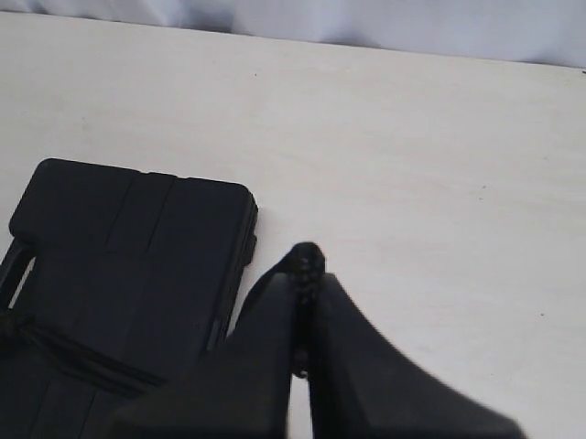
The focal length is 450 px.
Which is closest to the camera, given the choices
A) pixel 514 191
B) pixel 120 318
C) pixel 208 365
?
pixel 208 365

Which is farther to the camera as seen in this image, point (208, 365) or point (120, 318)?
point (120, 318)

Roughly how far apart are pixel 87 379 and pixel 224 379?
335mm

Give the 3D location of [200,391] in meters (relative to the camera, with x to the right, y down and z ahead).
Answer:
(-0.012, 0.026, 0.062)

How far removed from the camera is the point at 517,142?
47.2 cm

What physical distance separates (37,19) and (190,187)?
0.400 meters

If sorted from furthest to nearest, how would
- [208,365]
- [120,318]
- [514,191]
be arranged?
1. [514,191]
2. [120,318]
3. [208,365]

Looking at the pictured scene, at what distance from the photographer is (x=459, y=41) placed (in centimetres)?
50.9

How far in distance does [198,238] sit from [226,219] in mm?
29

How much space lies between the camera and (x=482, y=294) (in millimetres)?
409

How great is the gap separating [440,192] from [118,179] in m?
0.312

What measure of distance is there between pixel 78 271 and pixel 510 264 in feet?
1.258

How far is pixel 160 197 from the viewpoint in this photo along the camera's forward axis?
40.7cm

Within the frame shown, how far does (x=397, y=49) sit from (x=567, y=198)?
0.811 ft

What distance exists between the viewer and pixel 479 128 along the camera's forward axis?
48.3 cm

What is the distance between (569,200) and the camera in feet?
1.444

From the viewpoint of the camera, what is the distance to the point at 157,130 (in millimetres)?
518

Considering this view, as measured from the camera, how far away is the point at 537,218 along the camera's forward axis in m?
0.435

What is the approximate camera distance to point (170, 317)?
1.187 feet

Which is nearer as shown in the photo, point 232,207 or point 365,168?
point 232,207

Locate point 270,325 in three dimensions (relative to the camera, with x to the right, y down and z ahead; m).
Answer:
(-0.004, 0.024, 0.087)

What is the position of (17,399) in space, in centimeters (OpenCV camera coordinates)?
(-20.9, 15.0, 34.6)
